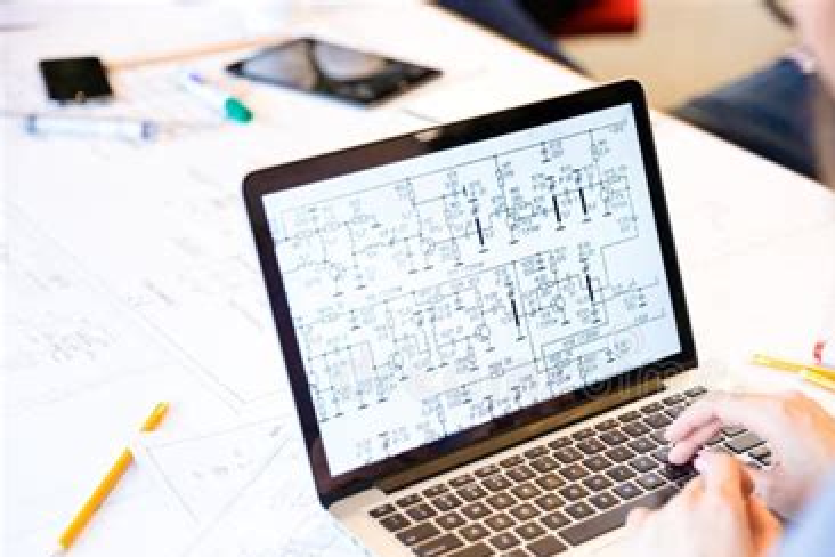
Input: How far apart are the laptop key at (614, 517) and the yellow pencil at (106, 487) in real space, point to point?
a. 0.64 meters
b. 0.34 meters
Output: b. 0.34 meters
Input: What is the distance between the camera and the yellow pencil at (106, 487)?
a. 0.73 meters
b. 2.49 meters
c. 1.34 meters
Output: c. 1.34 meters
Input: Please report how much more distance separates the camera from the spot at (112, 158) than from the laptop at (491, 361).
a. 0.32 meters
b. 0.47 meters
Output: b. 0.47 meters
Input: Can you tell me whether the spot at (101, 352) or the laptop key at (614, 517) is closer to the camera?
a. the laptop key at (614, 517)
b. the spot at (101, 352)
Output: a. the laptop key at (614, 517)
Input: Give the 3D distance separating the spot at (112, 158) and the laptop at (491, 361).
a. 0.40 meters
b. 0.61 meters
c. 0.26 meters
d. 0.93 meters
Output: b. 0.61 meters
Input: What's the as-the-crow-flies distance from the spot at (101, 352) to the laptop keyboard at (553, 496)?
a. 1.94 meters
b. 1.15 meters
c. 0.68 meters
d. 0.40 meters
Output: d. 0.40 meters
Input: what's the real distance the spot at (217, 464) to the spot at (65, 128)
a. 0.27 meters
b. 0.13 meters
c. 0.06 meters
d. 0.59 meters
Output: d. 0.59 meters
